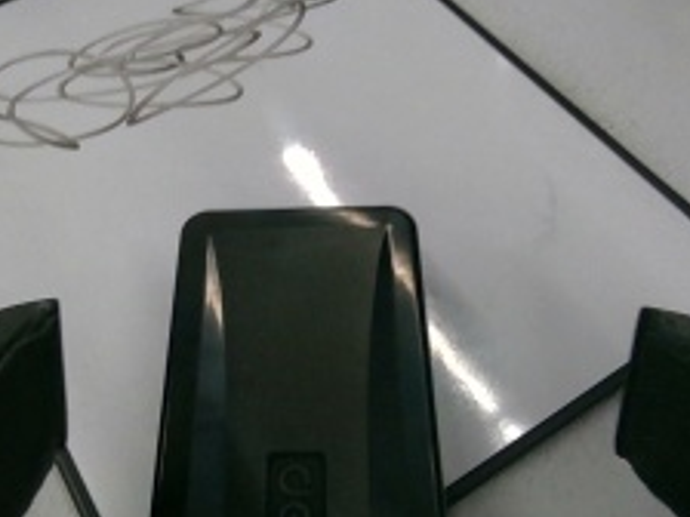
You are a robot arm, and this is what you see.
Operator: Which of the spot at (214, 96) and the eraser block located at (300, 423) is at the greater distance from the camera?
Robot: It's the spot at (214, 96).
Operator: Now find how far the spot at (284, 60) is from the eraser block located at (300, 423).
Robot: They're about 4.9 inches apart.
Operator: Let me know the depth of the spot at (4, 367).
Robot: The camera is 2.9 inches from the spot at (4, 367).
